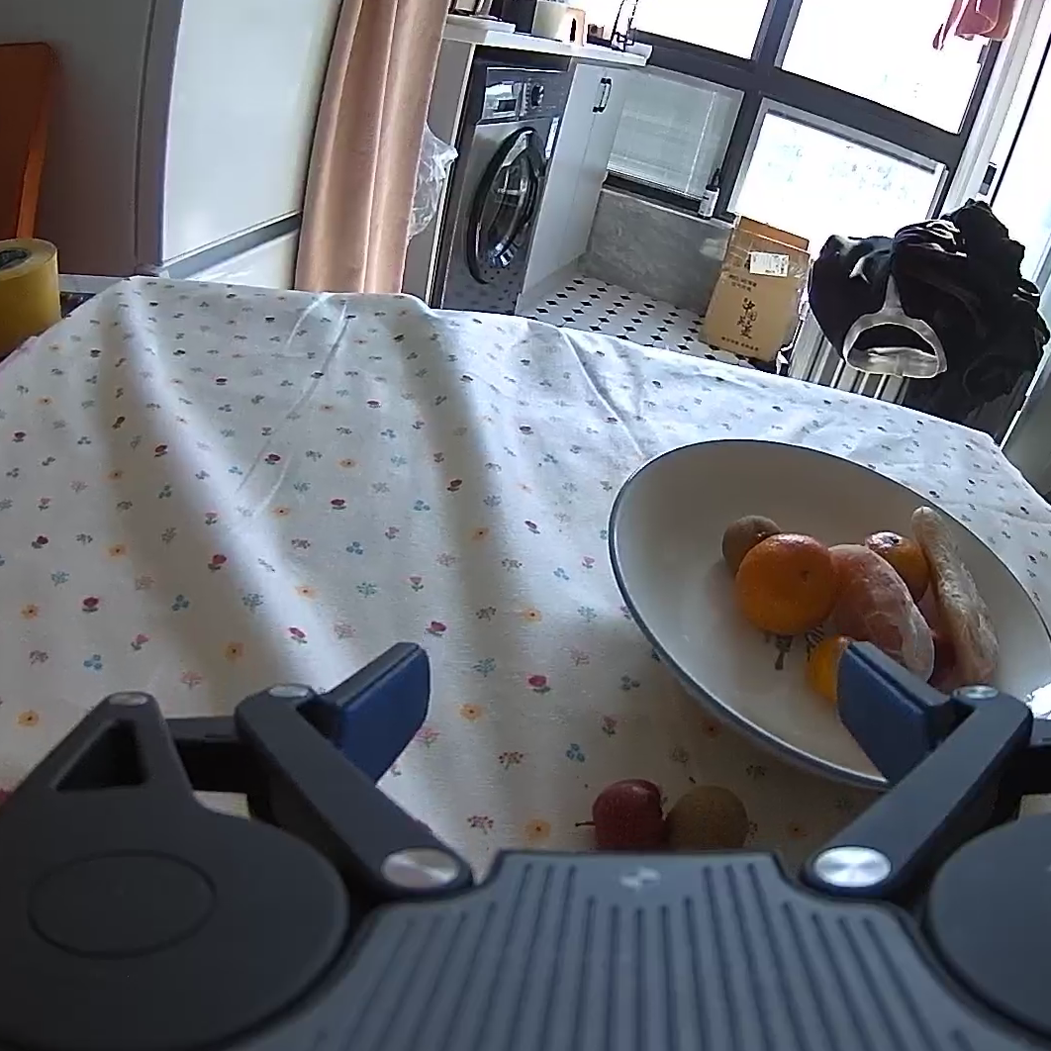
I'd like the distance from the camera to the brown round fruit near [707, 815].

20.7 centimeters

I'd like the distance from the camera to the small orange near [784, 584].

29.2 centimeters

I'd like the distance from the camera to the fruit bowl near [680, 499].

33.3 centimeters

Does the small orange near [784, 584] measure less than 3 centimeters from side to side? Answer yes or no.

no

